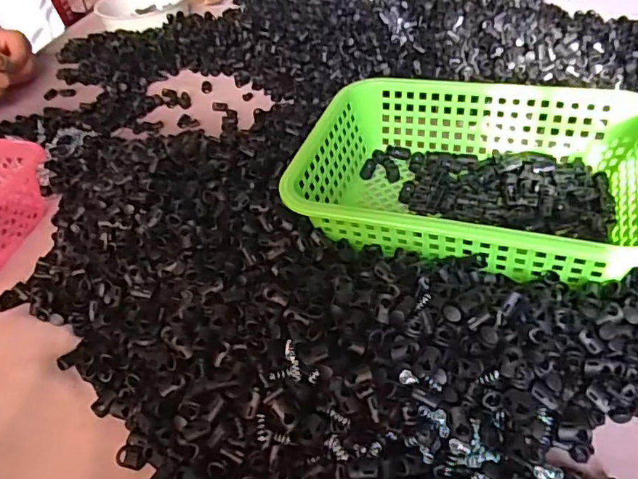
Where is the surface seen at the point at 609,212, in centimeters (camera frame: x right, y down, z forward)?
(25.3, -2.3, 46.5)

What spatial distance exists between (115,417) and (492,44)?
0.589m

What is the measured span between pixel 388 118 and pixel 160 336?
0.334m

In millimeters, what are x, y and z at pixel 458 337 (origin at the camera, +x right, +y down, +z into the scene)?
(93, 66, 357)

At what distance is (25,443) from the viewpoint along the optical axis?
37.8cm

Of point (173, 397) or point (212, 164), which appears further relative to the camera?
point (212, 164)

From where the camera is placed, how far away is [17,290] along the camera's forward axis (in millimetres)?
473

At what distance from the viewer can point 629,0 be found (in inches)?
35.02

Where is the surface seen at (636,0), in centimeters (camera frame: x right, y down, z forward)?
(52.9, -39.8, 88.6)

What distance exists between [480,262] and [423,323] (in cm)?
8.9

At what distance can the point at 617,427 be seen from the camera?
1.162ft

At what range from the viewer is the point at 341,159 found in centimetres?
54.2

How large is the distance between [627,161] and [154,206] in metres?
0.436

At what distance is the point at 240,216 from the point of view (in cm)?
46.9

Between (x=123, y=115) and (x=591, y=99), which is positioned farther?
(x=123, y=115)

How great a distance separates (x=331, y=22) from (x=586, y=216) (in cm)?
46.4

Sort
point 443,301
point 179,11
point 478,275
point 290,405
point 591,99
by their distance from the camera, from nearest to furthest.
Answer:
point 290,405
point 443,301
point 478,275
point 591,99
point 179,11

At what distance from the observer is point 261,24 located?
0.813 metres

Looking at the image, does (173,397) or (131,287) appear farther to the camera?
(131,287)

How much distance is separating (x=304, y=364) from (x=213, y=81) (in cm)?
55.1

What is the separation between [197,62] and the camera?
0.811 metres

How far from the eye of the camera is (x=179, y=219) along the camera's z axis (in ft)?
1.491

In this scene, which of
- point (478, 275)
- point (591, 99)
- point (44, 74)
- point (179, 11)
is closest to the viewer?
point (478, 275)
